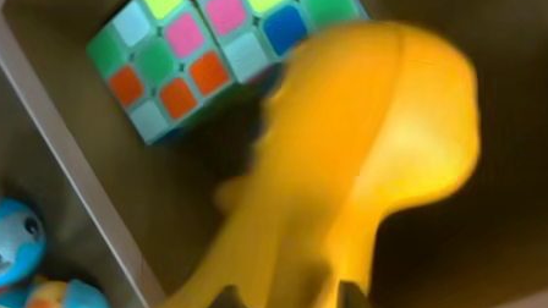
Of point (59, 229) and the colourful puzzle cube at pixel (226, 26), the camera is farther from point (59, 229).
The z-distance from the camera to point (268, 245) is 0.10 m.
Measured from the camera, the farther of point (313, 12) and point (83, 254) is point (83, 254).
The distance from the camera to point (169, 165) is 0.20 m.
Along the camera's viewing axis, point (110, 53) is 0.18 m out.
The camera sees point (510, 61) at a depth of 0.19 m.
